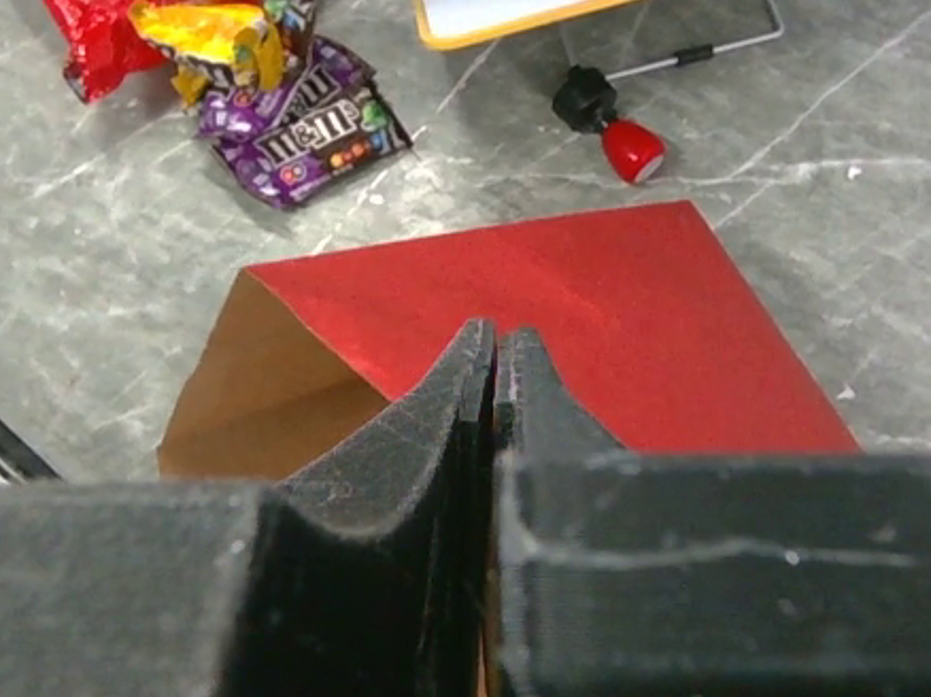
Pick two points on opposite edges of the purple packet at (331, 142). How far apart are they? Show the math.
Actual size ≈ 11.1 cm
Opposite edges: (238, 181), (395, 117)
Size in the image = sqrt((395 - 238)^2 + (181 - 117)^2) = 170 px
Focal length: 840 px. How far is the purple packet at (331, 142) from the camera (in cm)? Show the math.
Depth = focal length * actual size / size in the image = 840 * 11.1 / 170 = 54.8 cm
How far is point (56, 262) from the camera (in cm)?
56.1
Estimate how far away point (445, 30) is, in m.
0.450
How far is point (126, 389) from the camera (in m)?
0.524
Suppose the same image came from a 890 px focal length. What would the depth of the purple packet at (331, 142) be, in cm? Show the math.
Depth = focal length * actual size / size in the image = 890 * 11.1 / 170 = 58.1 cm
